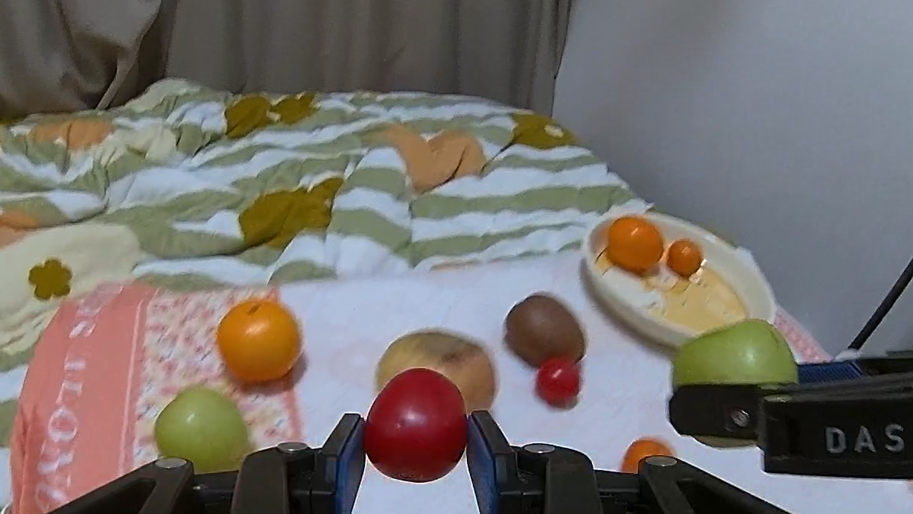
Someone wants to drag the green apple at [748, 351] to the brown kiwi-like fruit at [541, 328]. Do they drag it right or left in the picture? Left
Is the width of the brown kiwi-like fruit at [541, 328] smaller than 93 mm? (yes/no) Yes
Which horizontal direction in the frame leads the green apple at [748, 351] to the reddish apple at [417, 432]? Left
Tell me whether the green apple at [748, 351] has to head closer to the camera or farther from the camera to reach the brown kiwi-like fruit at [541, 328]. Farther
Which way does the reddish apple at [417, 432] need to move relative to the camera to reach the brown kiwi-like fruit at [541, 328], farther or closer? Farther
To be placed on the reddish apple at [417, 432], does the green apple at [748, 351] have to go down or up in the frame? Down
For the brown kiwi-like fruit at [541, 328] to reach the reddish apple at [417, 432], which vertical direction in the image does it need to move? Down
